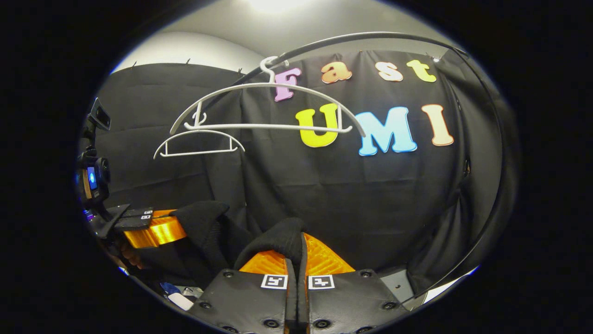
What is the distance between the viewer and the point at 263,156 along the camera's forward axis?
106.0 cm

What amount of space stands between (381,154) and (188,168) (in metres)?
1.134

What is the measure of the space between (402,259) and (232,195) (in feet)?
4.380

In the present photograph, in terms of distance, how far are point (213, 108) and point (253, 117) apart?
36.2 cm

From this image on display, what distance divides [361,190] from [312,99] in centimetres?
74.4

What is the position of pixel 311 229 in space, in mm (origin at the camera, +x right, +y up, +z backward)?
(87, -438, -895)

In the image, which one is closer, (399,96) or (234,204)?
(399,96)

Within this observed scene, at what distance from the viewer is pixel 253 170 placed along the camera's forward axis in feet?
3.635

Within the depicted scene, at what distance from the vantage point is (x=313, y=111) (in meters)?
0.919

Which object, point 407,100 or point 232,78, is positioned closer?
point 407,100

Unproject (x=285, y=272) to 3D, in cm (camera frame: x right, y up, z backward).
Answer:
(-0.8, -7.5, -7.5)

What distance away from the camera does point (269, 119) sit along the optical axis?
1.077 metres

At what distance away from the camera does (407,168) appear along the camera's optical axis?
65.0 centimetres

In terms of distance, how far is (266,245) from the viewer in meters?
0.103

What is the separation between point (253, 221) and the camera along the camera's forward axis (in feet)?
3.611

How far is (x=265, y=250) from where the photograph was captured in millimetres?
101

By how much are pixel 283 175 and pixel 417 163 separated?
85.1 centimetres

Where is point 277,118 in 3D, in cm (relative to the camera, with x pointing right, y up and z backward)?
(-15.0, 44.7, -104.2)

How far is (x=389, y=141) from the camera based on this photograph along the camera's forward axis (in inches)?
27.44

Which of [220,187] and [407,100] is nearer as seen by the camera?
[407,100]

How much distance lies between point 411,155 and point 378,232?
54.1 cm
